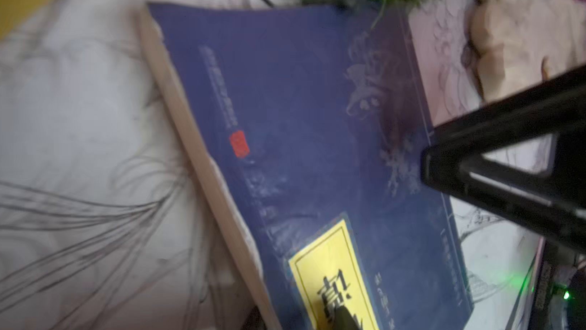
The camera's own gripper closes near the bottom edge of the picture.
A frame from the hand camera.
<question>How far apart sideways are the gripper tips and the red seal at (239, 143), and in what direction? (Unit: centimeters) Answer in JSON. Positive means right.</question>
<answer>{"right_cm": -2.0}</answer>
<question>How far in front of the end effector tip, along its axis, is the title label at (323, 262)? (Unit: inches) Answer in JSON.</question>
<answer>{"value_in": 0.3}</answer>
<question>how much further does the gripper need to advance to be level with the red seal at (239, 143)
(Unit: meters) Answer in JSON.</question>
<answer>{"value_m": 0.012}</answer>
